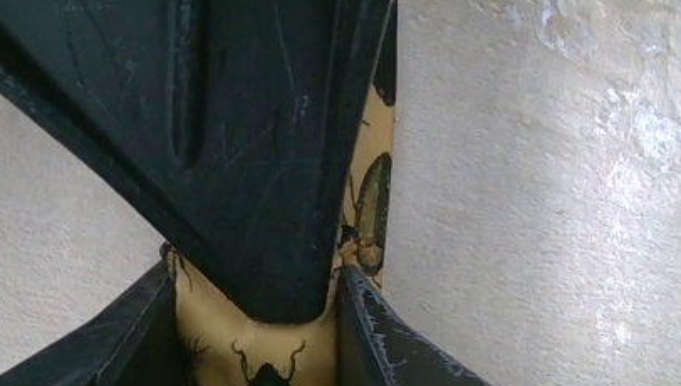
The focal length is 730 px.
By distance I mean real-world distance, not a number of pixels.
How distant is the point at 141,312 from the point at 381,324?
3.6 centimetres

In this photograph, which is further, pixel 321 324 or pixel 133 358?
pixel 321 324

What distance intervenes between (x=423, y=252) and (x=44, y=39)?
3.68 inches

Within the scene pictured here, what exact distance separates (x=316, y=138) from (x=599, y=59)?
0.295ft

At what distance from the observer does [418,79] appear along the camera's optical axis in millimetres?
164

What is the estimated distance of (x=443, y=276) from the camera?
0.16 metres

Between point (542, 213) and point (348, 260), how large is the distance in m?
0.05

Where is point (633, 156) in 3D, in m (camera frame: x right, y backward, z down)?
(0.063, -0.161, -0.008)

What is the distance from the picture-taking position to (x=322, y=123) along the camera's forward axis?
10.1 centimetres

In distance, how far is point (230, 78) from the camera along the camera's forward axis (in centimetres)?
9.7

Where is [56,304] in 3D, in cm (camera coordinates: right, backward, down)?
(-6.3, -15.9, 2.5)

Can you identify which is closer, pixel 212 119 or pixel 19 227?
pixel 212 119

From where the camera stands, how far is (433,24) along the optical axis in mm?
166

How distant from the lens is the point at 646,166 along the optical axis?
16.1cm

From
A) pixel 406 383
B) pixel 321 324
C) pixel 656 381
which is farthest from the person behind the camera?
pixel 656 381

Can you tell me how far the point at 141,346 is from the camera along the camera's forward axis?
0.10 m

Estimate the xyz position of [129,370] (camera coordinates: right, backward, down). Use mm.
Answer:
(-28, -94, 23)

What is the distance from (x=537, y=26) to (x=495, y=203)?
0.04m

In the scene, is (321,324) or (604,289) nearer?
(321,324)

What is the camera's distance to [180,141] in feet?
0.33

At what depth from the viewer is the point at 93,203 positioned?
161 mm

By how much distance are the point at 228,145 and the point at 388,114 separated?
0.197 feet

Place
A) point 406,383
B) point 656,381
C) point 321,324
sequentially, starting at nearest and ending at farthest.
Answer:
1. point 406,383
2. point 321,324
3. point 656,381
